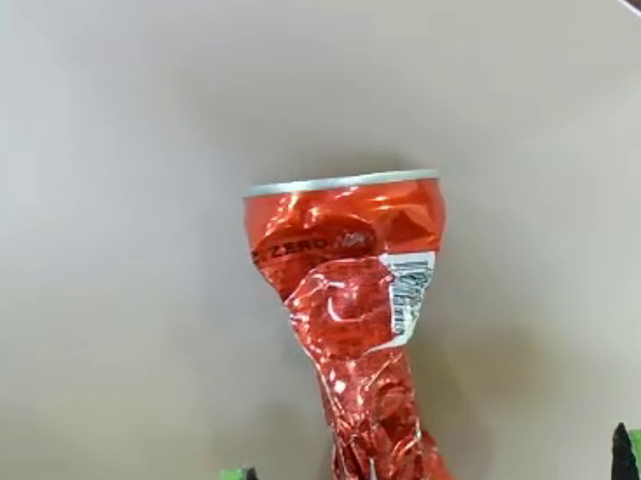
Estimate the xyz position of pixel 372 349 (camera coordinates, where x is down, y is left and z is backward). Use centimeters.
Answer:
(2.5, -1.2, -14.3)

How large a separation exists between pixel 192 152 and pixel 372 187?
7.1cm

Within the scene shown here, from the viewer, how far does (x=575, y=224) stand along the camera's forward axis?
0.187 metres

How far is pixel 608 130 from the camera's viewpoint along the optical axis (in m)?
0.187

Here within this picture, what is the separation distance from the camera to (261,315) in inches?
7.39

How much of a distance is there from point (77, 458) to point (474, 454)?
0.128 meters

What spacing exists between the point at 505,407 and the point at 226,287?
0.094 meters

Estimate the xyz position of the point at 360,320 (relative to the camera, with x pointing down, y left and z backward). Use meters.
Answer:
(0.018, -0.009, -0.143)

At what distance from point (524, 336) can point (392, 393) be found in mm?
64

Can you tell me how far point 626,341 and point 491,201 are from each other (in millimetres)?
64

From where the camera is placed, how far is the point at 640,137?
0.187 metres

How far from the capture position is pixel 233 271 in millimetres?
188

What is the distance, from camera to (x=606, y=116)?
0.615 ft

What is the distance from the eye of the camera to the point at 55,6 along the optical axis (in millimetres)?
190

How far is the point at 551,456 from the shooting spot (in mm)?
186

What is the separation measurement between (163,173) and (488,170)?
0.099 m

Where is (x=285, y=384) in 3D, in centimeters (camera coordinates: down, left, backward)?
(4.3, 1.1, -18.7)

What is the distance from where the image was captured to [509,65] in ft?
0.617
